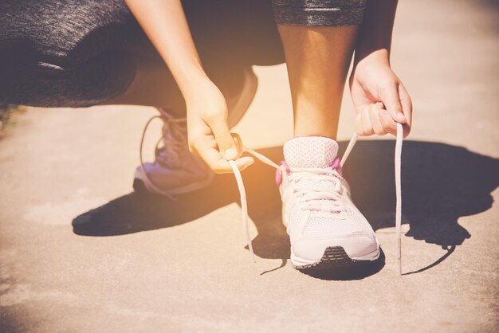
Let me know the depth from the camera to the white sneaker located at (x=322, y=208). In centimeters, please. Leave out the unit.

79.4

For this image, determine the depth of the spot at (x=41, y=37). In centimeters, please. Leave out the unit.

81.4

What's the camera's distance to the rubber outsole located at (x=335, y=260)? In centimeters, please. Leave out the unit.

75.7

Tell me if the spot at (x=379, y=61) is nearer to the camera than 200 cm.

yep

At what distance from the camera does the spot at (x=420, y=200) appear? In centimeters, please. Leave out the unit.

93.0

